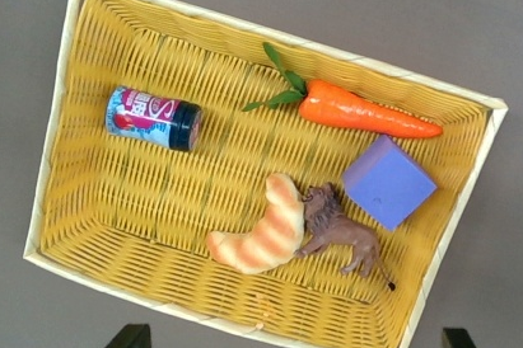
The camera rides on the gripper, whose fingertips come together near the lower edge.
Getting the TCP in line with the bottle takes 13.7 centimeters to the left and 6.0 centimeters up.
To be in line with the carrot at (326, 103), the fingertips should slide 0.7 centimeters to the right.
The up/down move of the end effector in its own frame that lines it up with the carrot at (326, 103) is 7.7 centimeters up.
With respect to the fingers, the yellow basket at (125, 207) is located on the left.
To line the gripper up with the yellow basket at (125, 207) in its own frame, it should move 20.7 centimeters to the left and 3.3 centimeters down.
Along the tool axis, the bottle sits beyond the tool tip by 29.6 centimeters.
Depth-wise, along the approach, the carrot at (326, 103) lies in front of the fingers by 30.7 centimeters.
